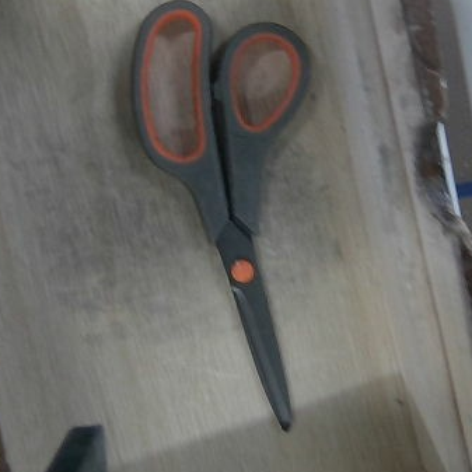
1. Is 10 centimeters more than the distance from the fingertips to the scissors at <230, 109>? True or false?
False
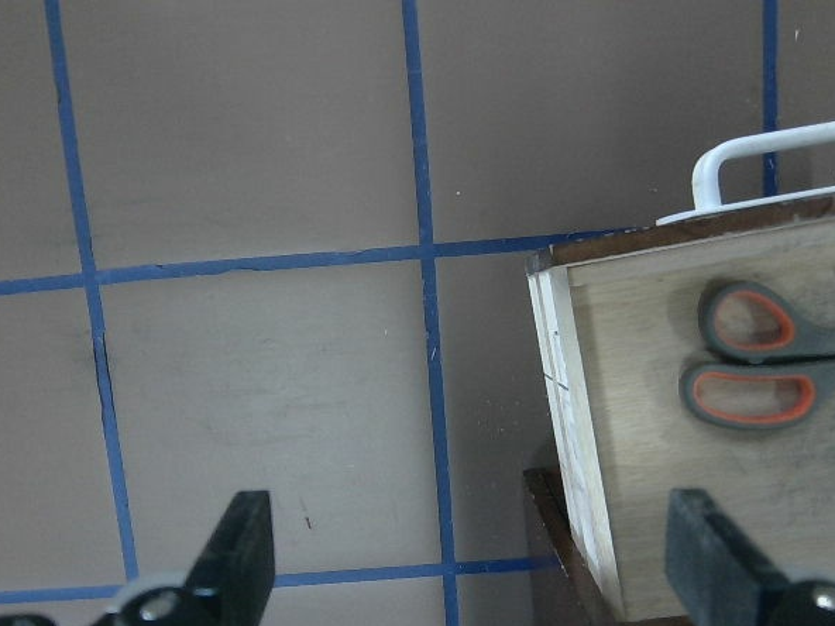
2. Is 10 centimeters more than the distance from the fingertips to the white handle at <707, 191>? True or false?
False
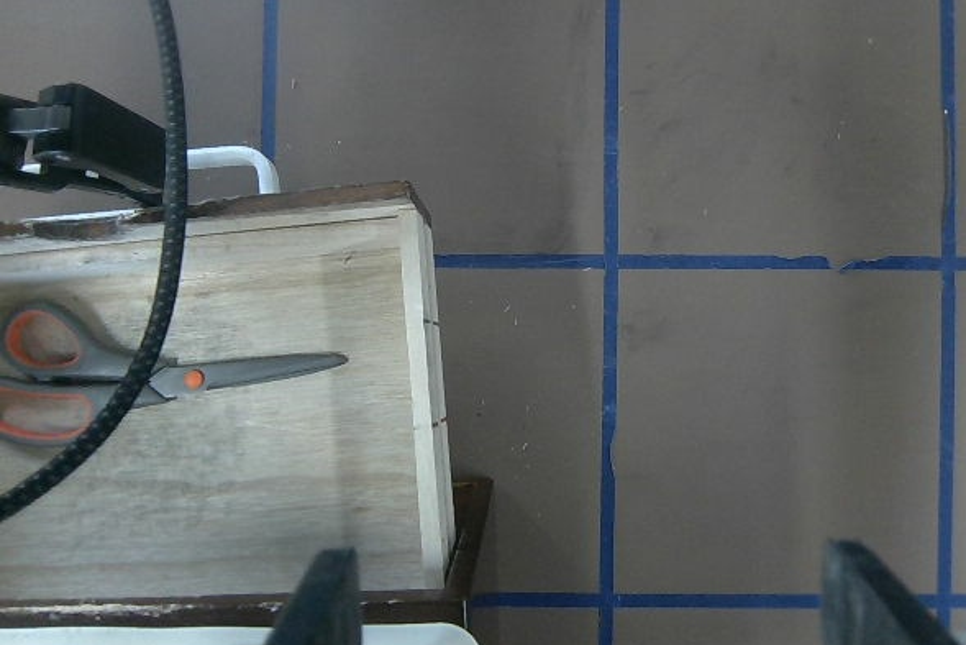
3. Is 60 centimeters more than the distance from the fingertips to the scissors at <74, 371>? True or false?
True
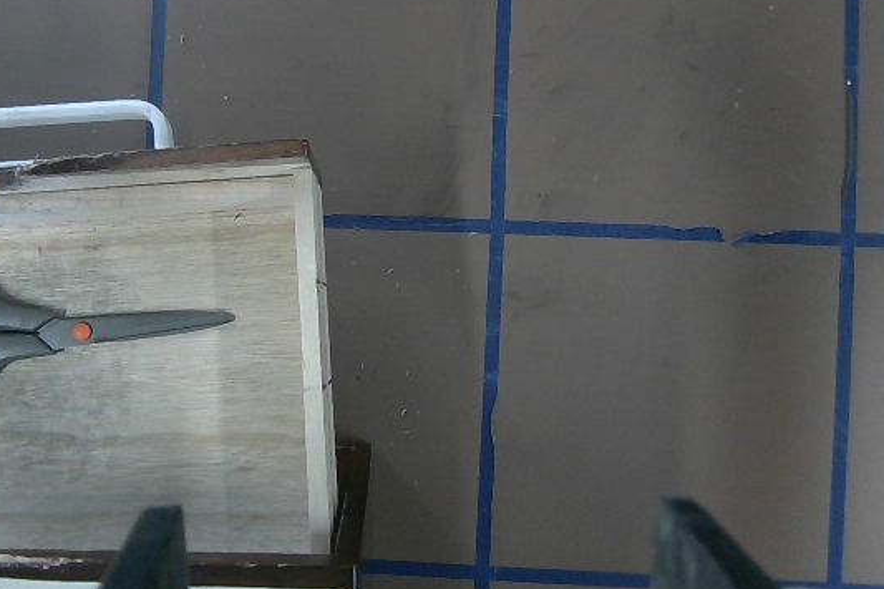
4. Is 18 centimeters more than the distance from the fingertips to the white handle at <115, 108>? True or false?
False
